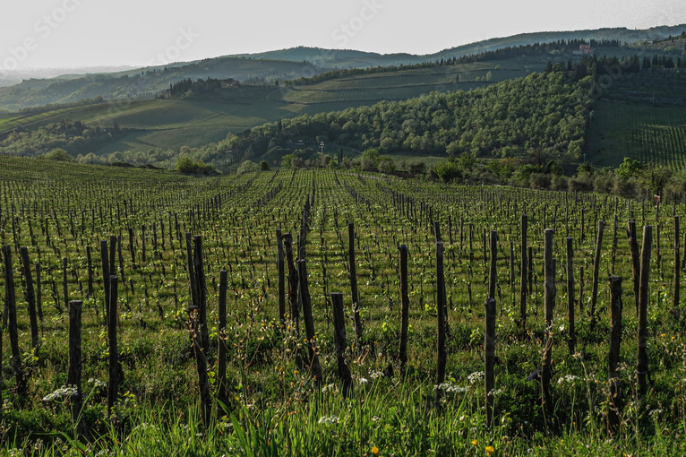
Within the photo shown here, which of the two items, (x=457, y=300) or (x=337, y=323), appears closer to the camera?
(x=337, y=323)

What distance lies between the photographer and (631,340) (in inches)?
284

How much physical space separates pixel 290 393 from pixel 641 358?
3.82 metres

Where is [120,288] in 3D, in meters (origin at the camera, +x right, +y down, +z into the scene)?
(-6.76, 1.83, 15.56)

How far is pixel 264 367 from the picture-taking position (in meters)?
6.36

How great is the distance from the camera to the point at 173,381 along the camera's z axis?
6.61 meters

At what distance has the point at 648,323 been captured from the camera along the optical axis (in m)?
8.06

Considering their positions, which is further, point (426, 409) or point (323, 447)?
point (426, 409)

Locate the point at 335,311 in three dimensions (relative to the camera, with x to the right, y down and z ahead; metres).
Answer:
(-0.07, 0.88, 5.22)

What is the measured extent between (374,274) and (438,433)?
491 inches

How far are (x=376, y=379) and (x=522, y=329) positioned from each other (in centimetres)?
443

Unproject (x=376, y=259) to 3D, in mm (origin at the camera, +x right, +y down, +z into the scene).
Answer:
(1307, 1180, 18499)

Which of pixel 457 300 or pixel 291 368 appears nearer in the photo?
pixel 291 368

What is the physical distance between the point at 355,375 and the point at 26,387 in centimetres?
436

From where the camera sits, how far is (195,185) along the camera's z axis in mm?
72365

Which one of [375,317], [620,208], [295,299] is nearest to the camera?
[295,299]

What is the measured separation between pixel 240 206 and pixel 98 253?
21.0 metres

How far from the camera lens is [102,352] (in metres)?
8.13

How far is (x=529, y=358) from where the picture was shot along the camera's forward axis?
6.66 metres

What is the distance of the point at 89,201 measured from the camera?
46.4 metres

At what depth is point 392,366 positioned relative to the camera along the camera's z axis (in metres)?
6.49

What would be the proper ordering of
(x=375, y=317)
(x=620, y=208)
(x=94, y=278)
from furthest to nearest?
1. (x=620, y=208)
2. (x=94, y=278)
3. (x=375, y=317)

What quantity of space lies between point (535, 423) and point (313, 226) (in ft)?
76.4
